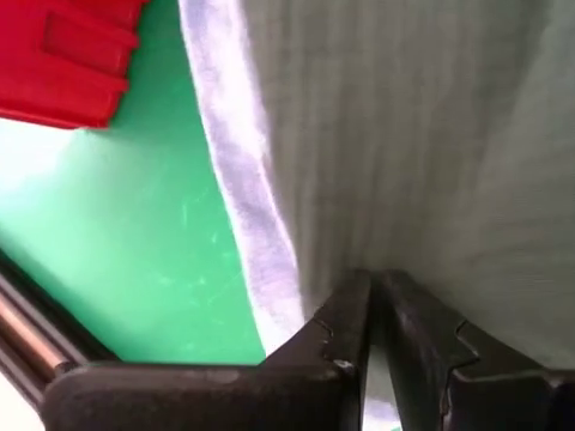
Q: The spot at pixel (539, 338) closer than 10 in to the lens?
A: yes
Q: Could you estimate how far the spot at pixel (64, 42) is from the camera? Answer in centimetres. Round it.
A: about 25 cm
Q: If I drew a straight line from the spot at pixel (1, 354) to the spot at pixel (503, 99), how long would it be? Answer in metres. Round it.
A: about 0.41 m
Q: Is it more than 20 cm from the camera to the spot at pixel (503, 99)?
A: no
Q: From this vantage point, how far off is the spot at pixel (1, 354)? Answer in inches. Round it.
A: about 14 in
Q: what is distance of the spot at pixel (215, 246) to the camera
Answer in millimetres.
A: about 259 mm
